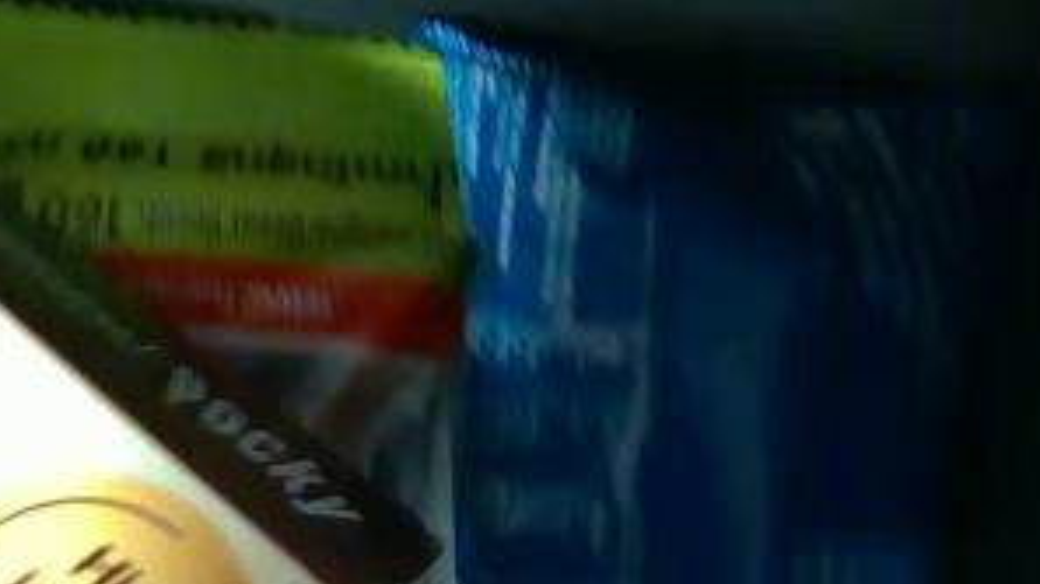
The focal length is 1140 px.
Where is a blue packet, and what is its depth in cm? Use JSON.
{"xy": [719, 239], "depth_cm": 9.7}
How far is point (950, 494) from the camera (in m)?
0.10
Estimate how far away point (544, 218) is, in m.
0.10
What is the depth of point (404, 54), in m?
0.12
